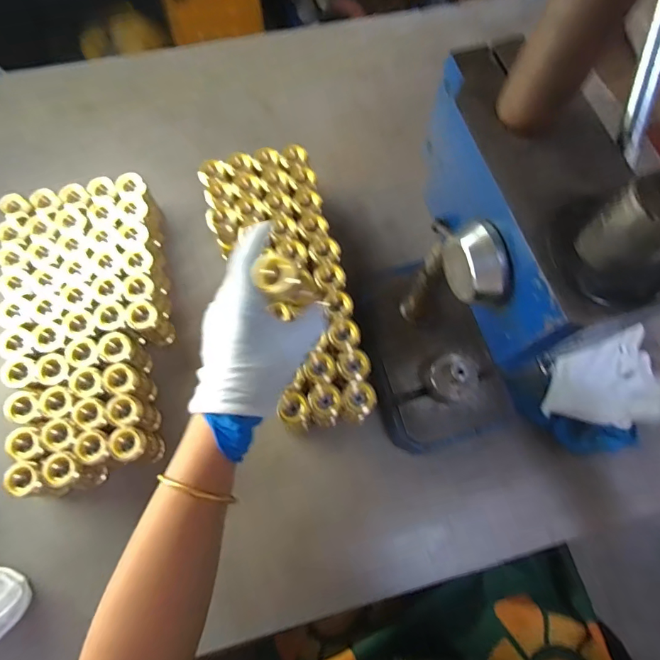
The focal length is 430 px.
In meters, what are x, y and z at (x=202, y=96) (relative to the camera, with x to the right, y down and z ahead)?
(-0.180, -0.331, 0.614)

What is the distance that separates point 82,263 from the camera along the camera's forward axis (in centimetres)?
47.6

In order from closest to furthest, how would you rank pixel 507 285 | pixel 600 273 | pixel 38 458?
pixel 600 273
pixel 507 285
pixel 38 458

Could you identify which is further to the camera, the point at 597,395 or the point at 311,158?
the point at 311,158

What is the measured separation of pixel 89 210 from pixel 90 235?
0.033m

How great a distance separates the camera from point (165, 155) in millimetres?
578

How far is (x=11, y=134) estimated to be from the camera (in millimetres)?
599

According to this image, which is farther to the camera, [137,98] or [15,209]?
[137,98]

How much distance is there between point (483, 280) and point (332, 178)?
1.369 feet

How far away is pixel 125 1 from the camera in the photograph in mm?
1233

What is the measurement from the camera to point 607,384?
47.2 cm

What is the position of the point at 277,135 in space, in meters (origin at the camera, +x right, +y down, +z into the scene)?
(-0.072, -0.270, 0.601)

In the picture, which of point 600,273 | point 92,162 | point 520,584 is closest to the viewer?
point 600,273

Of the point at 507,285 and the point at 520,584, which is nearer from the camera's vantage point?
the point at 507,285

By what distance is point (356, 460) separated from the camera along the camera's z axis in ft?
1.523

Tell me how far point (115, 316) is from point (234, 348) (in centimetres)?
21.1

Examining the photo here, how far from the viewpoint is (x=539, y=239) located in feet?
0.640

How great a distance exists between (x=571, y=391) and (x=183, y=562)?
40.9cm

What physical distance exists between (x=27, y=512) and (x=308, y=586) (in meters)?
0.287

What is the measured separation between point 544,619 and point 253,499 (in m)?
0.326

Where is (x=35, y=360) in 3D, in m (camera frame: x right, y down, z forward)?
(-0.299, 0.031, 0.441)

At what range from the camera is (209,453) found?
1.011 feet

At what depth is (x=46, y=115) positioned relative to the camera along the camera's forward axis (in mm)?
616
